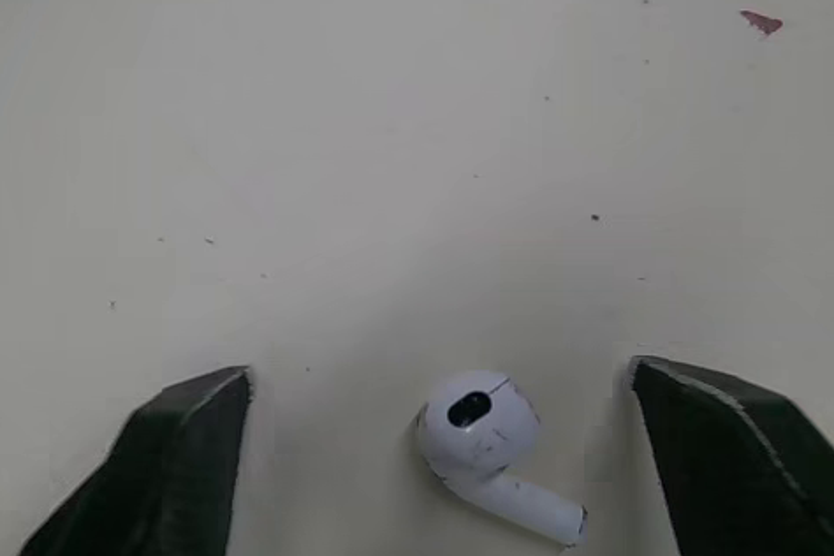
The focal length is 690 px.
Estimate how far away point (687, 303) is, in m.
0.105
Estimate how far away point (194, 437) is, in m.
0.081
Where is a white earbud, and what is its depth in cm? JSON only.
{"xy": [475, 426], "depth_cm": 9.5}
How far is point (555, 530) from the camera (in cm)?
9.7
